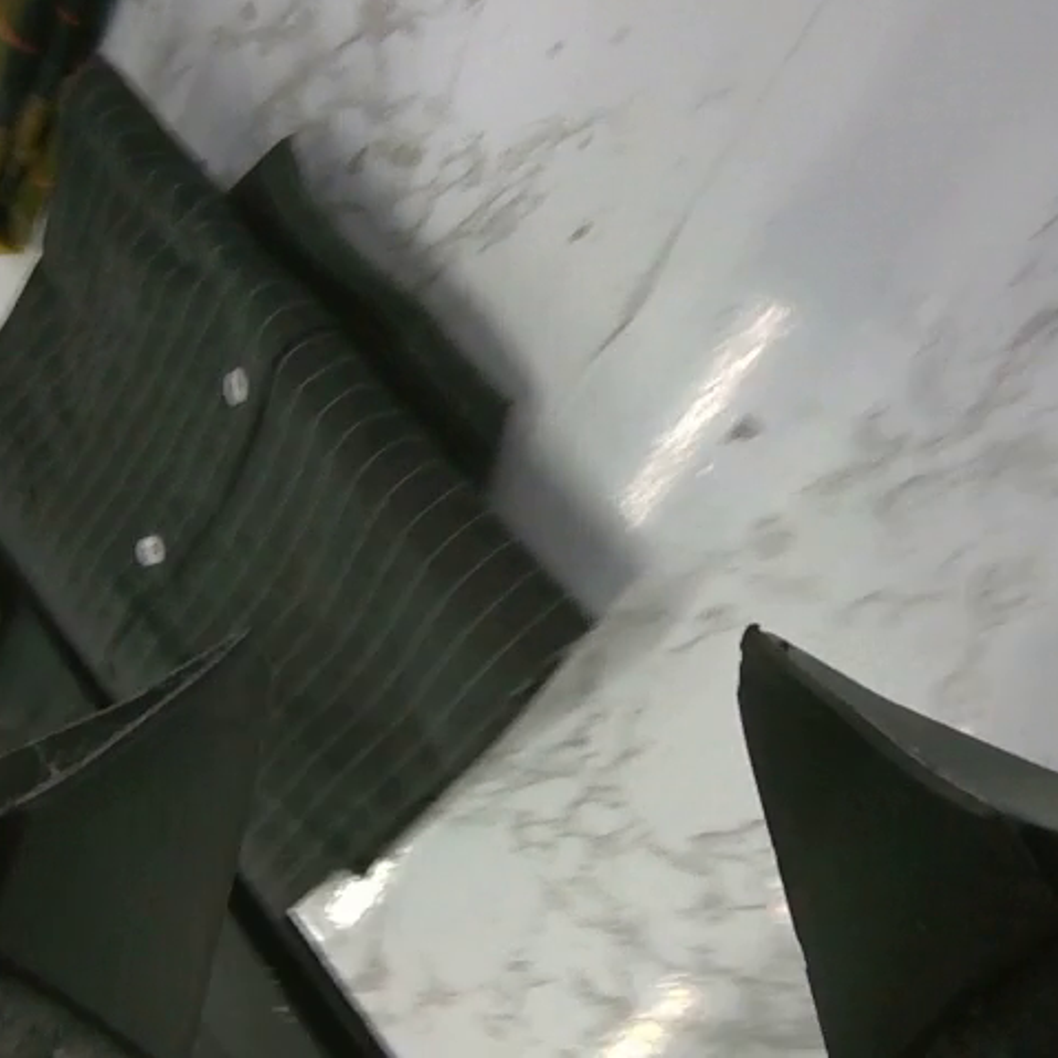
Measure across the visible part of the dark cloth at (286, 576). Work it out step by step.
Real size ≈ 27.1 cm
Edge pixels: (44, 256), (447, 788)
Size in the image = √((447 − 44)² + (788 − 256)²) = 667 px
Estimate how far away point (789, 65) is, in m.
0.235
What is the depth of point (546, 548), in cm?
29.7
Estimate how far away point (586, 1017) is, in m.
0.310
